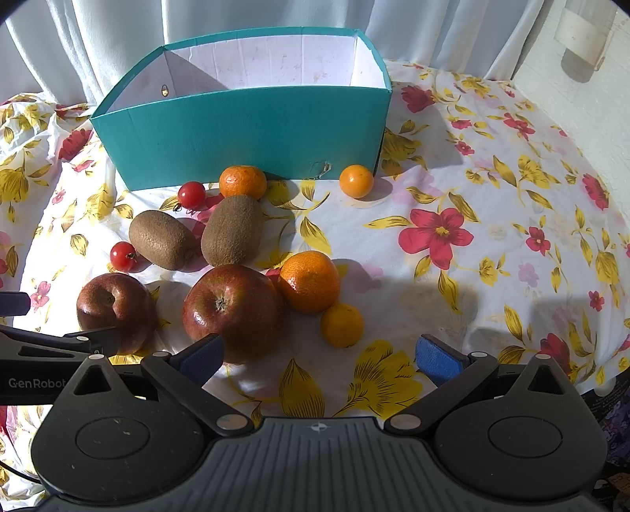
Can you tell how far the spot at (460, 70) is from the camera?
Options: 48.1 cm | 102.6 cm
48.1 cm
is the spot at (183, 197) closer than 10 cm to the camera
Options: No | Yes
No
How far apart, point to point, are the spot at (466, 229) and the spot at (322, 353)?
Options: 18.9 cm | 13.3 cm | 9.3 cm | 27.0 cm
18.9 cm
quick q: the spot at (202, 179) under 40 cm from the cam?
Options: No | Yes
Yes
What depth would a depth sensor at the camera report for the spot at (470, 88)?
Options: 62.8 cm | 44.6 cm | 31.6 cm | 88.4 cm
44.6 cm
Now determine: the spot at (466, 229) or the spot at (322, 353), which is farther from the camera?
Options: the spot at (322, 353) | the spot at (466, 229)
the spot at (466, 229)
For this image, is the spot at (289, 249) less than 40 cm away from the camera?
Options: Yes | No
Yes
